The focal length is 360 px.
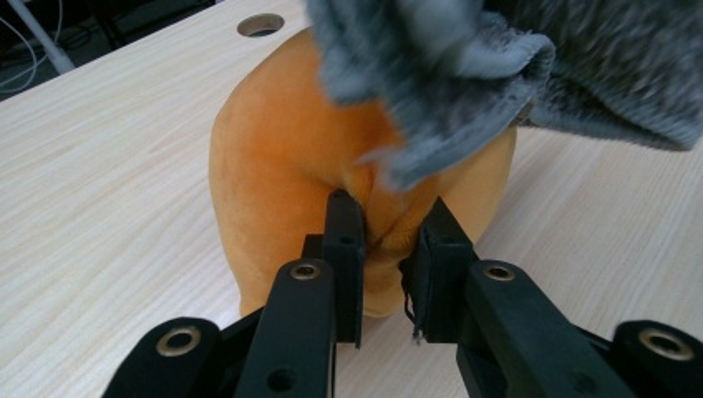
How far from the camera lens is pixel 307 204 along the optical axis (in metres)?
0.102

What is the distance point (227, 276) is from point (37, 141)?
216mm

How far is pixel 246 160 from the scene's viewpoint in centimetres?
10.4

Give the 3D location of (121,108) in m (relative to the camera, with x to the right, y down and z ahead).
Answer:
(-0.193, -0.076, 0.300)

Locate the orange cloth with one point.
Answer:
(282, 150)

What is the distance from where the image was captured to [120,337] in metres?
0.181

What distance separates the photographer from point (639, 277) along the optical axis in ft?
0.603

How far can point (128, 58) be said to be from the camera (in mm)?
352

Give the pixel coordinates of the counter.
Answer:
(108,166)

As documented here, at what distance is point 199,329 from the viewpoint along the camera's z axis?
58mm

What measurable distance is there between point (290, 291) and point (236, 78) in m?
0.296

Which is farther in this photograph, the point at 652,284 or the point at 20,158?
the point at 20,158

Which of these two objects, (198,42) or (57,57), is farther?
(57,57)

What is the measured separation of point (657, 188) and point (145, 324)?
11.94 inches

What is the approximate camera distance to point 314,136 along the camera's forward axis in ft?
0.305

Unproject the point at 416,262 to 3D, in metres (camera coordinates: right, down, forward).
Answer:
(0.015, 0.015, 0.085)

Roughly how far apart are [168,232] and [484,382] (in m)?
0.206

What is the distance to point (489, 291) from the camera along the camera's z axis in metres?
0.064

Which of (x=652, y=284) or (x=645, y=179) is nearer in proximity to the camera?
(x=652, y=284)
